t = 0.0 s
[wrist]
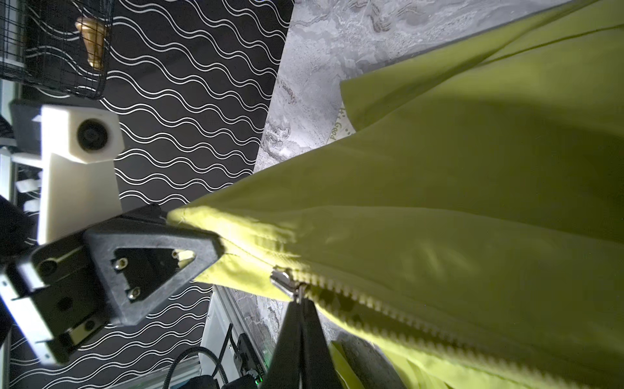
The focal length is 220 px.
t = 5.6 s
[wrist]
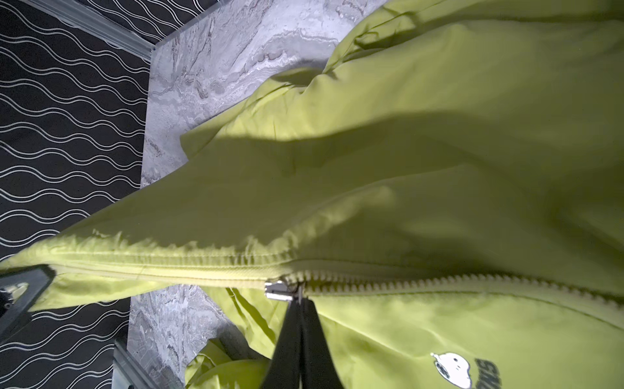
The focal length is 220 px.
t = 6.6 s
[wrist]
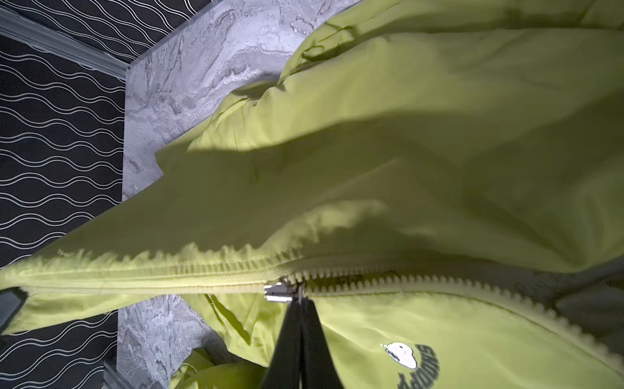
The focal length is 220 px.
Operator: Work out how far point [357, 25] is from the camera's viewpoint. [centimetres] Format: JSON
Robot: {"value_cm": 21.9}
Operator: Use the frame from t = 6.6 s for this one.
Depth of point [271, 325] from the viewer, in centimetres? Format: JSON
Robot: {"value_cm": 22.1}
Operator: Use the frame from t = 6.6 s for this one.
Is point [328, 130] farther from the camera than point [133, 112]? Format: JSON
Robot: {"value": false}
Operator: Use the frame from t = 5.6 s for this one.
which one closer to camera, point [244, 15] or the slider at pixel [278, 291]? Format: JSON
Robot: {"value": "slider at pixel [278, 291]"}
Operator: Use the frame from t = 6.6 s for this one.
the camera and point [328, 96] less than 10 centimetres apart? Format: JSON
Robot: {"value": false}
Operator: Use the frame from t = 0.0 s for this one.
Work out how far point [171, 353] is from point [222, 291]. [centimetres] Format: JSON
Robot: {"value_cm": 24.4}
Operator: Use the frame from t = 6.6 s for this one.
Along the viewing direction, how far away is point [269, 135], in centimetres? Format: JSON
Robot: {"value_cm": 21.9}
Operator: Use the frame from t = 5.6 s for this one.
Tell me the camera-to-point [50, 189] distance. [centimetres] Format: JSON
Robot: {"value_cm": 47.1}
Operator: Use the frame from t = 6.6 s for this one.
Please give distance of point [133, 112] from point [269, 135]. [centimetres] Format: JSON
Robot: {"value_cm": 50.8}
